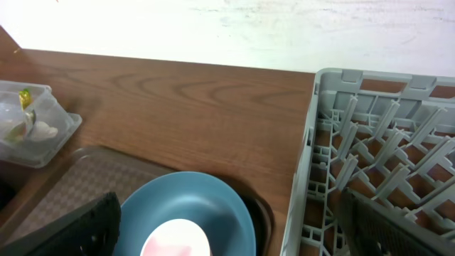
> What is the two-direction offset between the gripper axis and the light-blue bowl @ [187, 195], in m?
Left 0.060 metres, down 0.170 metres.
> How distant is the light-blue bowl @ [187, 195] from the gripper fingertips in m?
0.274 metres.
